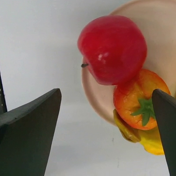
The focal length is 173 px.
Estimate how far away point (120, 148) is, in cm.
31.5
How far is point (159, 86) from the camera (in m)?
0.207
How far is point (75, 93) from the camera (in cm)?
26.8
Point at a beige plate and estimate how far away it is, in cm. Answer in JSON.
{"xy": [163, 22], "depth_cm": 24.8}
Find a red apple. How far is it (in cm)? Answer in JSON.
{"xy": [112, 49], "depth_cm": 17.3}
